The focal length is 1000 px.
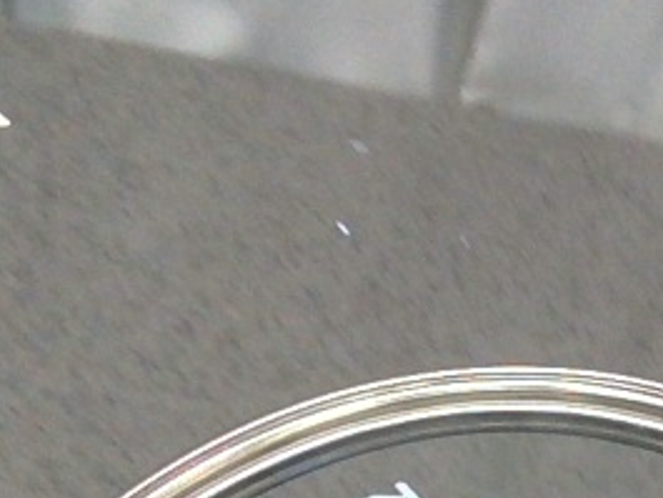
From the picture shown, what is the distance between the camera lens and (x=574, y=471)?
316 millimetres

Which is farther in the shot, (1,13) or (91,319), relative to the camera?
(1,13)

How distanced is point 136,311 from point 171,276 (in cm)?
2.0

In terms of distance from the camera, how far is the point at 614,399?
0.14 m

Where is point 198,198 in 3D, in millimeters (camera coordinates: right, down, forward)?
(-48, -18, 395)

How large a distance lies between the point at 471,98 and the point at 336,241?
4.38 inches

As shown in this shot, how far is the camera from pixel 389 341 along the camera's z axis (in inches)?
13.76

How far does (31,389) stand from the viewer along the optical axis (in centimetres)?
32.4

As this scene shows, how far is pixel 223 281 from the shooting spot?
0.36 metres

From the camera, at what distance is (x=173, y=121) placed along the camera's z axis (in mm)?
427

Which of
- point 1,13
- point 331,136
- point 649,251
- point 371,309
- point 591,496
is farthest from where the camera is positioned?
point 1,13

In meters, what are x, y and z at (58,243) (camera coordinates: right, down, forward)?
(-0.093, 0.000, 0.372)

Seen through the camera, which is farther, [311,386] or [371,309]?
[371,309]

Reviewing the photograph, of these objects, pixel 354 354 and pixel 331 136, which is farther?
pixel 331 136

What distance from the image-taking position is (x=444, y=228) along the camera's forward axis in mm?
395

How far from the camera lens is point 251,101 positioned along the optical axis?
0.44m

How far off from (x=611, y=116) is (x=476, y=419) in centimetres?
33.4

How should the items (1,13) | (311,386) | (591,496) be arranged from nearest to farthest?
1. (591,496)
2. (311,386)
3. (1,13)

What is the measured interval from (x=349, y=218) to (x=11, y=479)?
0.16 metres

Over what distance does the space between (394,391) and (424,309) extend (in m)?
0.22

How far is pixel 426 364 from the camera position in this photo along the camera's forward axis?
34.4 centimetres

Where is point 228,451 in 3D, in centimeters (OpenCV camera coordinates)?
(-1.4, 2.8, 14.2)

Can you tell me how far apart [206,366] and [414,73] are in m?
0.18
